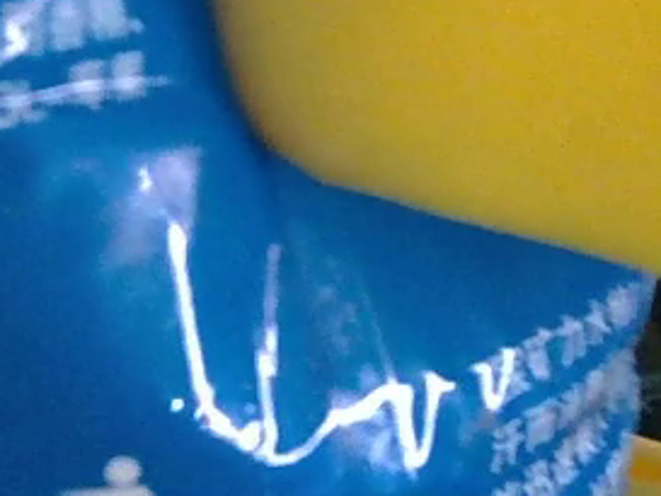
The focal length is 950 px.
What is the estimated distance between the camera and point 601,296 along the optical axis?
62 mm

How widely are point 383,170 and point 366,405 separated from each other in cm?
1.5

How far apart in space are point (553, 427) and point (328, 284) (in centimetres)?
1.8

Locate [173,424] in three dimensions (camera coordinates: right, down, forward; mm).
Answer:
(-8, 9, 51)

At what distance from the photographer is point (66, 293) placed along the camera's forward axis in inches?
1.89

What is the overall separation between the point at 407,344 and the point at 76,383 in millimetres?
18

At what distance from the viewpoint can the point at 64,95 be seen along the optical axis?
0.153 ft

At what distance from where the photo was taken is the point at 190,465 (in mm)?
52

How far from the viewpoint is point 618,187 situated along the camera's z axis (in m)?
0.04

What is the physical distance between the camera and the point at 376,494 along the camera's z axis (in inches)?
2.19

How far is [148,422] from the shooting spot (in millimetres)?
51

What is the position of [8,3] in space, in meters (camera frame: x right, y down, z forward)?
(-0.016, -0.012, 0.045)

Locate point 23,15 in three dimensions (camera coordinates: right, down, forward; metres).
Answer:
(-0.015, -0.012, 0.045)

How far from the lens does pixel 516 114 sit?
0.132 ft

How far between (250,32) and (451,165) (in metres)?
0.01

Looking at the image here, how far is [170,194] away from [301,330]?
0.034 feet

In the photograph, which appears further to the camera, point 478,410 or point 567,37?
point 478,410

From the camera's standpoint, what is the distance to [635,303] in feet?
0.22
